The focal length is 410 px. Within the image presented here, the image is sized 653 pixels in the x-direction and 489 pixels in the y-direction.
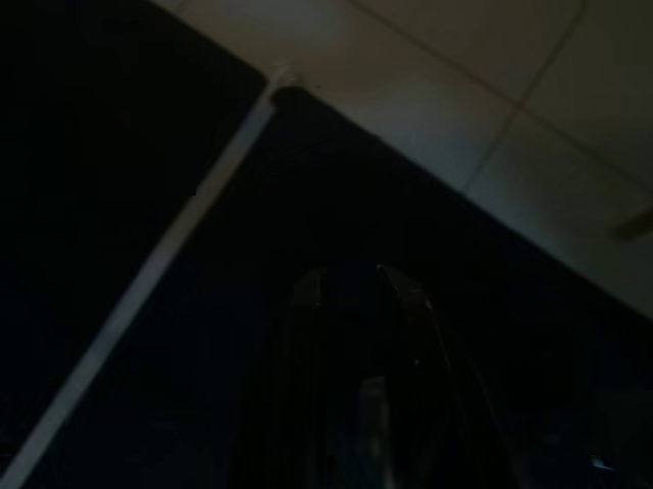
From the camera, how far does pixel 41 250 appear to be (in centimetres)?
66.9

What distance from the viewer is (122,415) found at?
0.650 m

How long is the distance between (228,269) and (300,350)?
2.022 feet

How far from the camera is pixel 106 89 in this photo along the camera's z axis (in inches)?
26.99

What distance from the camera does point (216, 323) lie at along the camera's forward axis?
2.169 feet

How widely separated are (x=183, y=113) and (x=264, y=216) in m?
0.224

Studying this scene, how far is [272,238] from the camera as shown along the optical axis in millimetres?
669

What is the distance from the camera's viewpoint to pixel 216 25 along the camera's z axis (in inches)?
27.20

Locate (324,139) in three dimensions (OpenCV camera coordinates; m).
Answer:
(-0.003, -0.180, 0.678)

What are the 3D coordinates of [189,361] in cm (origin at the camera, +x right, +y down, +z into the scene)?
(-22.2, 18.5, 65.7)

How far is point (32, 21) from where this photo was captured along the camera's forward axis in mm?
693

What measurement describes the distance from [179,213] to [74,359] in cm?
29.0

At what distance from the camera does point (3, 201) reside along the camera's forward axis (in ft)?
2.211

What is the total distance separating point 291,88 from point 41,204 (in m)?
0.462

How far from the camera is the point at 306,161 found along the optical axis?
0.676 m

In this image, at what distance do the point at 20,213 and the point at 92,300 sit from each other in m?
0.192

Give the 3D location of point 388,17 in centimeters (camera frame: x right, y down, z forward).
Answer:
(10.5, -39.4, 69.2)

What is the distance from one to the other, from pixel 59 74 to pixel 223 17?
0.975ft
